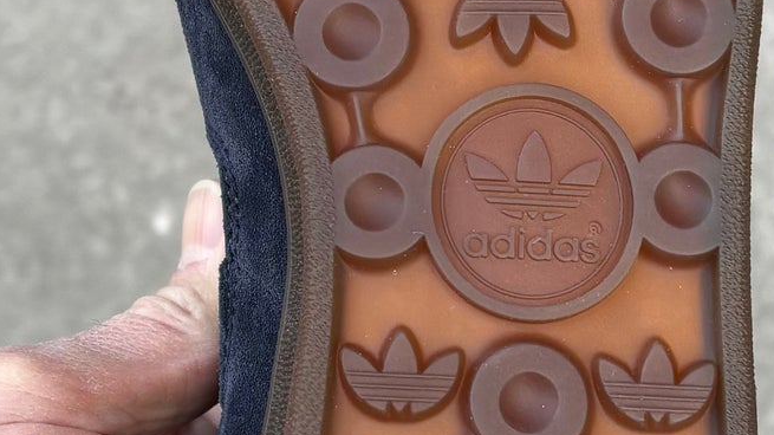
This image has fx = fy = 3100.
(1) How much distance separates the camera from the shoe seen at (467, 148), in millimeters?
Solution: 503 millimeters
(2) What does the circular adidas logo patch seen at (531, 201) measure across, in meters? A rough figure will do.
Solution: 0.04 meters
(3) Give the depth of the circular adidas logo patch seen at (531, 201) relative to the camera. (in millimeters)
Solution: 502 millimeters
